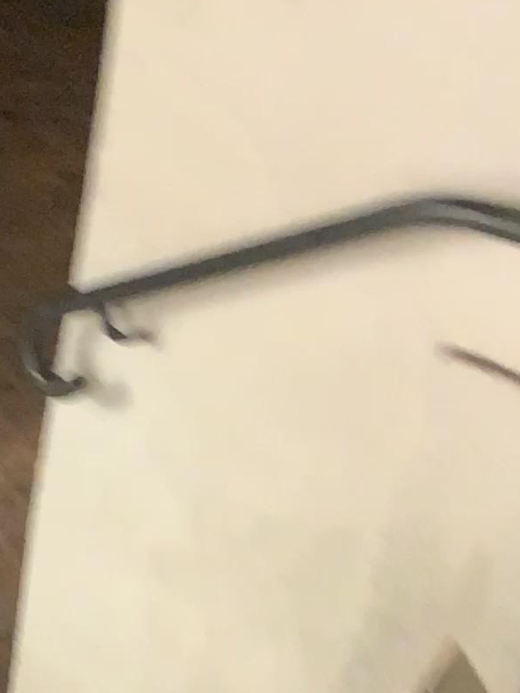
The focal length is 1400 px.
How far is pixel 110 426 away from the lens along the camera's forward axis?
1941 mm

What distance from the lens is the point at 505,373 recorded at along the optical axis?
153 centimetres

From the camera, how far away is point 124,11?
175 centimetres

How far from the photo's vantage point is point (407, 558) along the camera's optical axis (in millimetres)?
1649

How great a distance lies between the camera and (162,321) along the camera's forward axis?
5.99 ft

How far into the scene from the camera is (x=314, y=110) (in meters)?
1.66

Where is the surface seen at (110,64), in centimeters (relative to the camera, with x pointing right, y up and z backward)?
(-19, 35, -180)

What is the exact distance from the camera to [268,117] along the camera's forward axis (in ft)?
5.60

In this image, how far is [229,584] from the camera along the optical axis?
6.09 feet

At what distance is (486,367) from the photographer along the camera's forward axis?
1.54 meters
